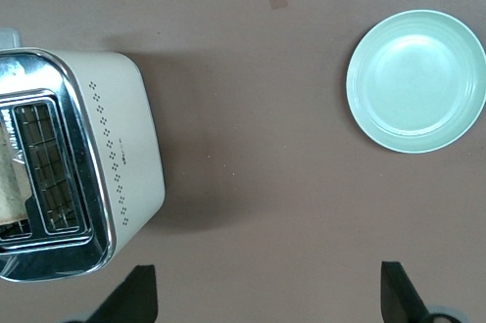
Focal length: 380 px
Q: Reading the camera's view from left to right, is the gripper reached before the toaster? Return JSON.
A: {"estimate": "no"}
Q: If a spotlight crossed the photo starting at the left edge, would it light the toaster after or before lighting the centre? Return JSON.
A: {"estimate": "before"}
